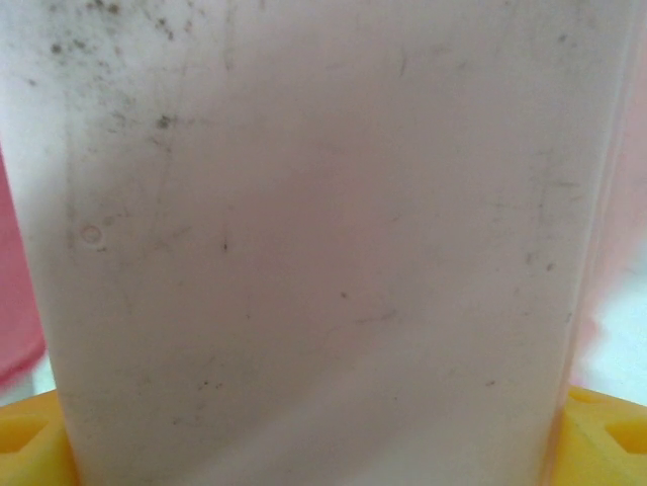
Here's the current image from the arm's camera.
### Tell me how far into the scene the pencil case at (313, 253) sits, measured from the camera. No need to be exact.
6 cm

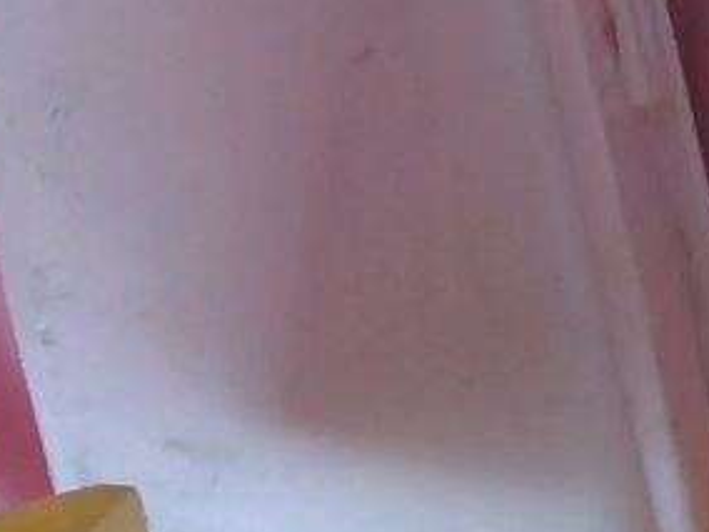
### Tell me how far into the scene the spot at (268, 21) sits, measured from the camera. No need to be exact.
11 cm

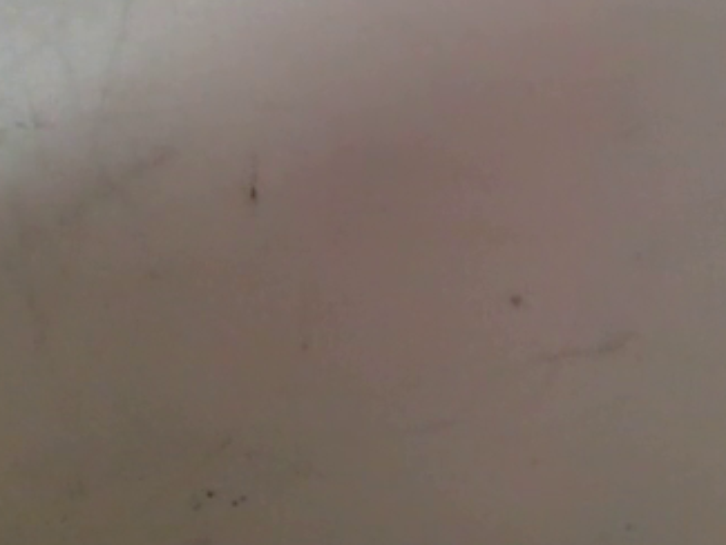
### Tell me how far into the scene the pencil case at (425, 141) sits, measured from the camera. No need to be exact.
5 cm

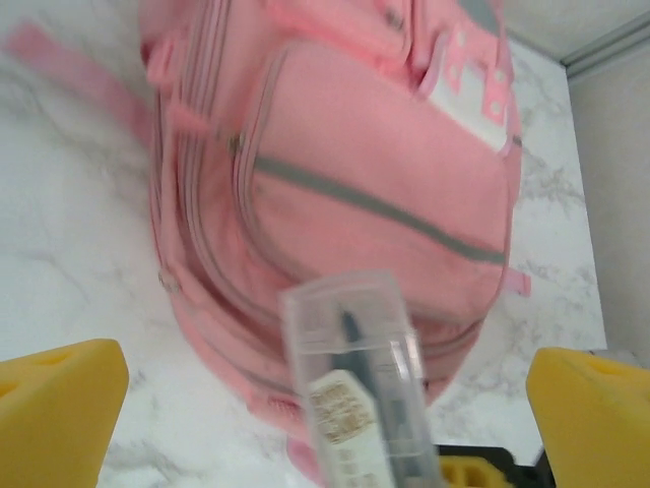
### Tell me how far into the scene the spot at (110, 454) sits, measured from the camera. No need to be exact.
24 cm

